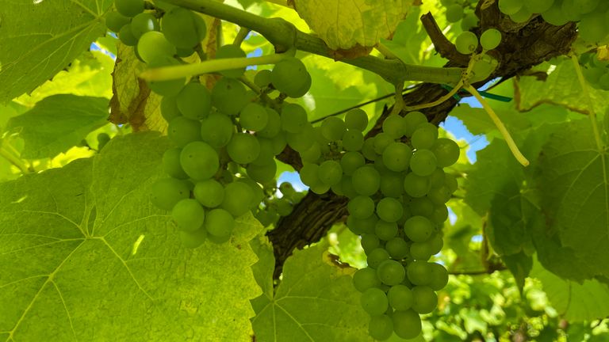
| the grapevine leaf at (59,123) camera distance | 61 cm. |
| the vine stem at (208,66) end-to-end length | 5 cm. |
